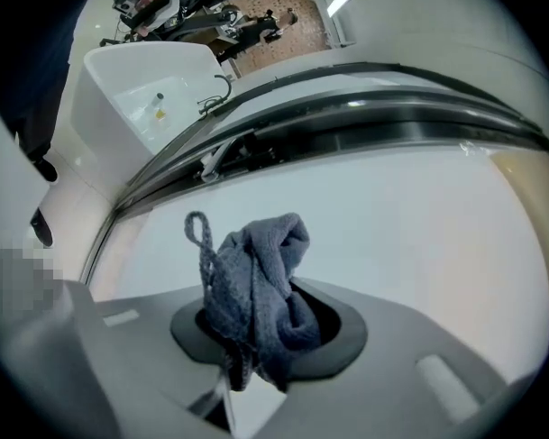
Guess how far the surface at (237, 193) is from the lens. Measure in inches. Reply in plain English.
The surface at (237, 193) has a depth from the camera of 9in.
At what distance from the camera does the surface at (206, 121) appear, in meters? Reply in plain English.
From the lens, the surface at (206, 121) is about 1.25m away.
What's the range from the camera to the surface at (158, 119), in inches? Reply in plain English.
The camera sees the surface at (158, 119) at a depth of 29in.
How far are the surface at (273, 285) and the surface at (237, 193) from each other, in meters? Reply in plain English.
Straight-line distance, the surface at (273, 285) to the surface at (237, 193): 0.17m.
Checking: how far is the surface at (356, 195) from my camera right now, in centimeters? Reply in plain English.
Looking through the camera, the surface at (356, 195) is about 14cm away.
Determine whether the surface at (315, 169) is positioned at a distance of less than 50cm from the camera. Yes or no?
Yes.
